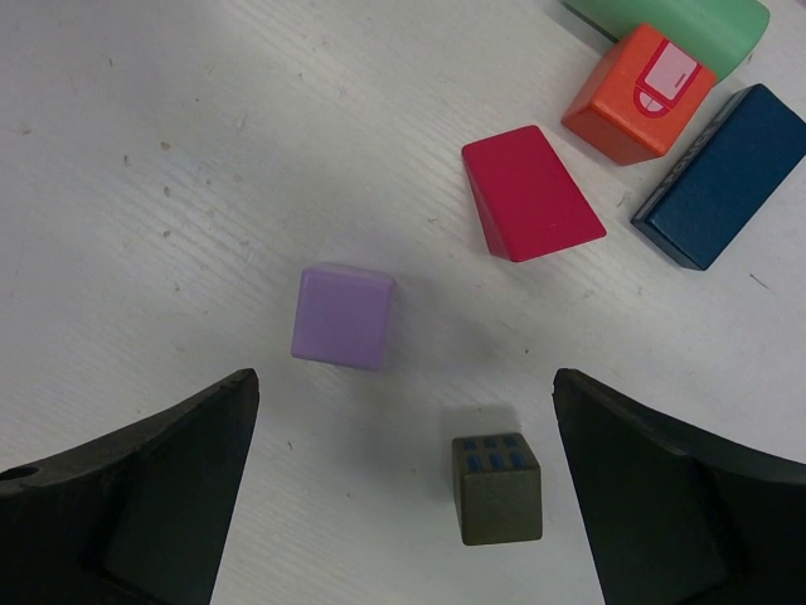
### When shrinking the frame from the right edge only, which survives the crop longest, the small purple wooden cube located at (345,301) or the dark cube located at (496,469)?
The small purple wooden cube.

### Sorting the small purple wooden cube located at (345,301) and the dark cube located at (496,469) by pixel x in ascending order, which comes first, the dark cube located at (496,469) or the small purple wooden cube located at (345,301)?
The small purple wooden cube.

